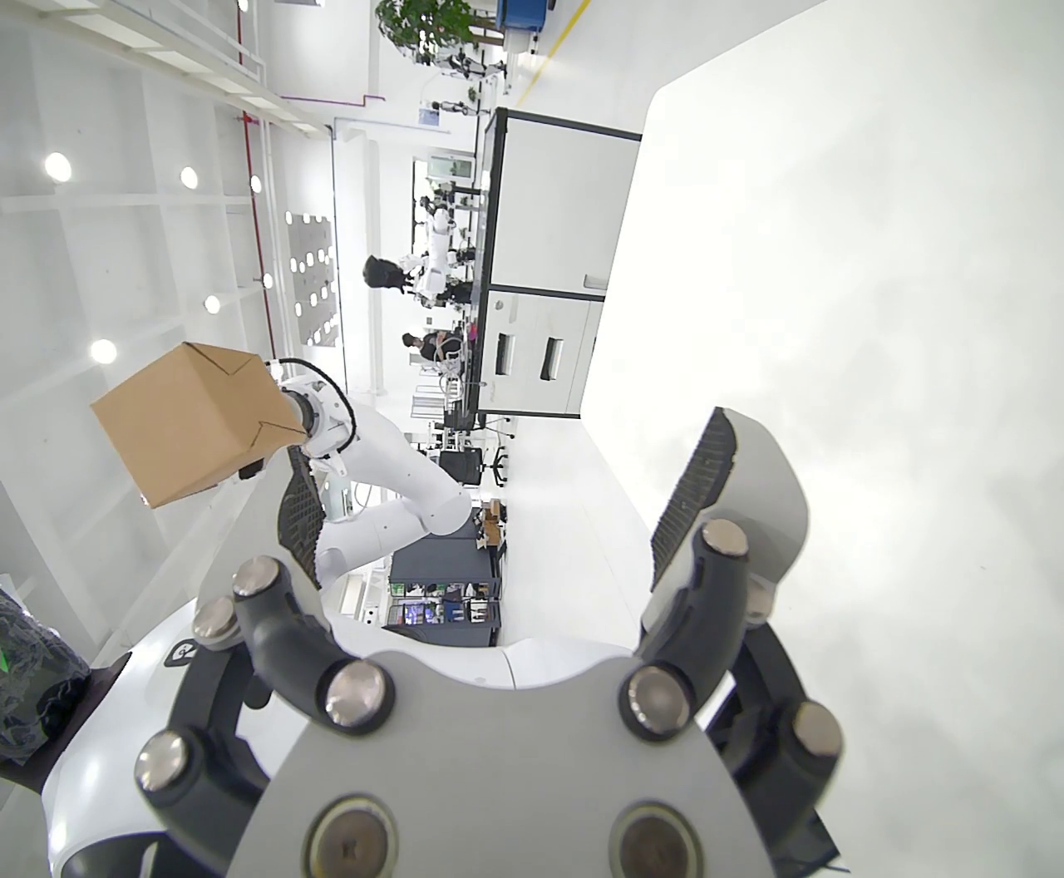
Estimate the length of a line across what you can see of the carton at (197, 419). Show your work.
Physical span ≈ 11.0 cm
Opposite edges: (124, 463), (270, 376)
Span in pixels = sqrt((270 - 124)^2 + (463 - 376)^2) = 170 px
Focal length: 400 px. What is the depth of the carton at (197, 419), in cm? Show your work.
Distance = focal length * physical span / span in pixels = 400 * 11.0 / 170 = 25.9 cm
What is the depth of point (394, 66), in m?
5.920
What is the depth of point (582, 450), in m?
2.758
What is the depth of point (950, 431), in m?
0.226
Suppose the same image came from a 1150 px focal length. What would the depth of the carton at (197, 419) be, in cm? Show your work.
Distance = focal length * physical span / span in pixels = 1150 * 11.0 / 170 = 74.4 cm
